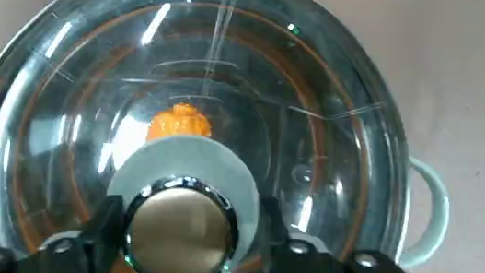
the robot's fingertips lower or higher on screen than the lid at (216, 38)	lower
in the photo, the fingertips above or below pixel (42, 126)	below
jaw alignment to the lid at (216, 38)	10mm right and 77mm up
